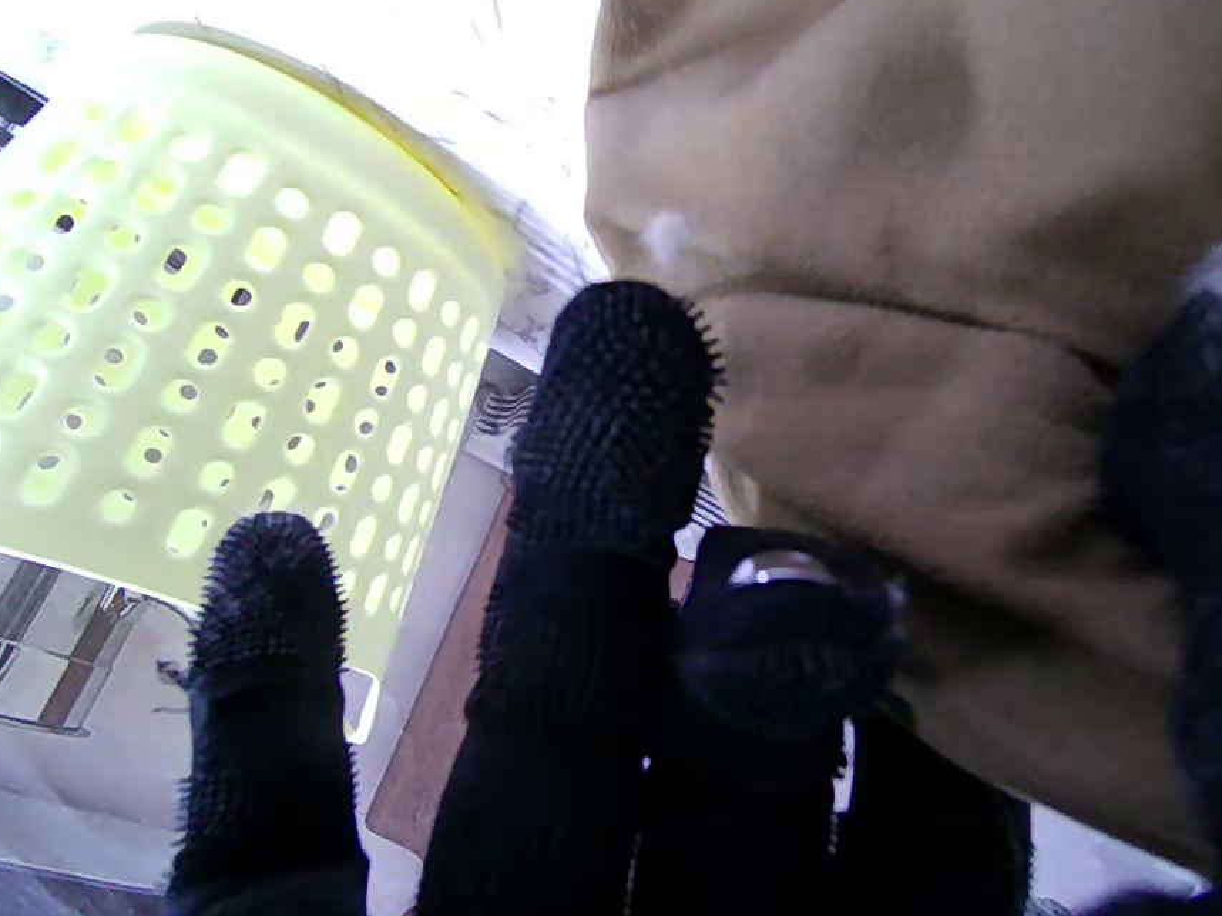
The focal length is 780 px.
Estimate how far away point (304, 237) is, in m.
0.249
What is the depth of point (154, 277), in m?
0.230
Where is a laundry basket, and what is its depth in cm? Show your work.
Position in the image: (160, 349)
Edge pixels: (78, 571), (237, 51)
Span in the image = √((237 - 78)² + (571 - 51)²) = 544 px
True span ≈ 17.0 cm
Distance from the camera = focal length · true span / span in the image = 780 · 17.0 / 544 = 24.4 cm
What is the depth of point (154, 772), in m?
0.393
